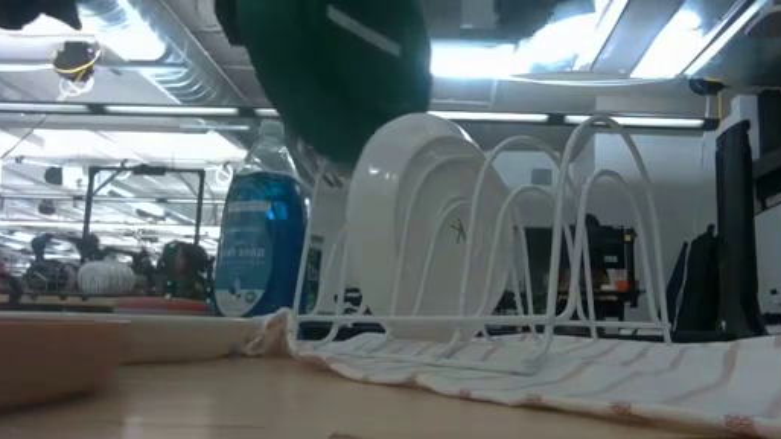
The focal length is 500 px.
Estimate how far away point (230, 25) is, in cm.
46.1
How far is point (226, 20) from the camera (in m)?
0.456
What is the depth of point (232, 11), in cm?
45.2
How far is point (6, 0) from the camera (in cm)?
40.0
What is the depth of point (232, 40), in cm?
47.3
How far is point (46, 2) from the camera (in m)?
0.395
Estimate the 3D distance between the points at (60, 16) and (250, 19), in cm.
15.7
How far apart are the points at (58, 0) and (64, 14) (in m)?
0.011
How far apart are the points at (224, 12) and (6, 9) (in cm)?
16.8
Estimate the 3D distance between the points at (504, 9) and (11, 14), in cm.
42.0
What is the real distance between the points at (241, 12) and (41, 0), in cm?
15.0
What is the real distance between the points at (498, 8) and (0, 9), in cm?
44.8
